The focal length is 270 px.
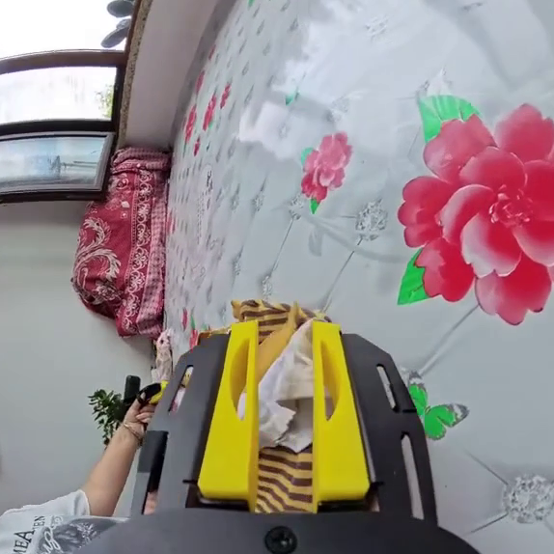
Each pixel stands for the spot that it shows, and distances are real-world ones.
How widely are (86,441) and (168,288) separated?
112.9 cm

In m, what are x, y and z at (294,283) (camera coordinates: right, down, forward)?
(0.018, 0.006, 0.275)

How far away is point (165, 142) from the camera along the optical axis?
147.2 cm

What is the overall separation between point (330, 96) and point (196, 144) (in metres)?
0.756

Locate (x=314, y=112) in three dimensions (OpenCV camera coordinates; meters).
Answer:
(0.040, -0.180, 0.270)

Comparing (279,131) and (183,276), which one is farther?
(183,276)

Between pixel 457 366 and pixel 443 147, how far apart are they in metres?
0.132

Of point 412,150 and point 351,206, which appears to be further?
point 351,206

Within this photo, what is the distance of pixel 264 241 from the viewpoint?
13.45 inches

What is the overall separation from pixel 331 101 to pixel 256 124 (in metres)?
0.199

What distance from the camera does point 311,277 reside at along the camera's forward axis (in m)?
0.252

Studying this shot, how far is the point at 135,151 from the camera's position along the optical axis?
138.3 cm

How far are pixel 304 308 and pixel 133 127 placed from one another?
1.590 meters

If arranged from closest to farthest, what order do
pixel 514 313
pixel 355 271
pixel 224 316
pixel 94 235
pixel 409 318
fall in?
1. pixel 514 313
2. pixel 409 318
3. pixel 355 271
4. pixel 224 316
5. pixel 94 235

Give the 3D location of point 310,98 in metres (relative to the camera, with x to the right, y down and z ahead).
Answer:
(0.037, -0.205, 0.278)

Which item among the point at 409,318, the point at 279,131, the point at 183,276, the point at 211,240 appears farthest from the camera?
the point at 183,276

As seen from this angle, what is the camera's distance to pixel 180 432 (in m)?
0.065

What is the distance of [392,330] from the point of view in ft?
0.549

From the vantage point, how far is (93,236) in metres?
1.278

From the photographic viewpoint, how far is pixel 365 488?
50mm

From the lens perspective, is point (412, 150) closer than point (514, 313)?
No

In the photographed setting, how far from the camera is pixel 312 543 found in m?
0.034

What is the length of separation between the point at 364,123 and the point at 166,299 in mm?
1166
